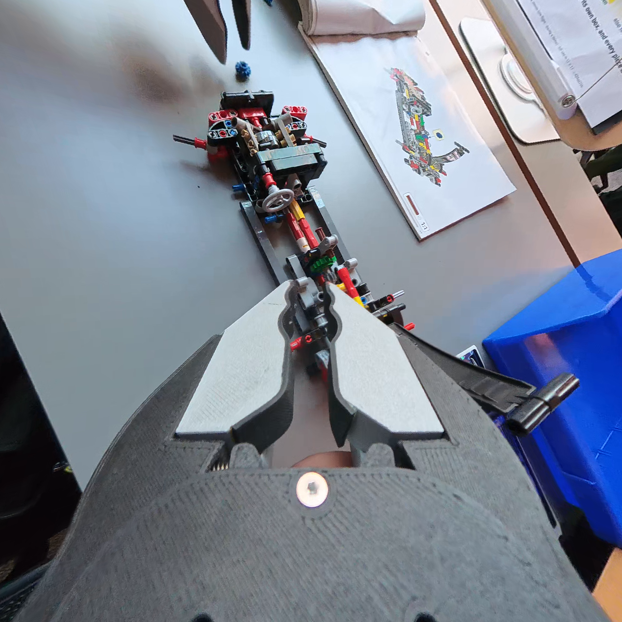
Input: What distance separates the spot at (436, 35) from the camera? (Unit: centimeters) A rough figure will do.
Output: 38 centimeters
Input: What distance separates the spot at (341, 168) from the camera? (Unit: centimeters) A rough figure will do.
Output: 27 centimeters
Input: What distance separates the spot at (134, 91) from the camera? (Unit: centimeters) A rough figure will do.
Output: 21 centimeters
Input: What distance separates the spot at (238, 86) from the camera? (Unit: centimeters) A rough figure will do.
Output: 24 centimeters
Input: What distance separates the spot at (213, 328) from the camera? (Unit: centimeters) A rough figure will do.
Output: 19 centimeters
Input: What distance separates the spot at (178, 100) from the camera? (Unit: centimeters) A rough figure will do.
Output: 22 centimeters
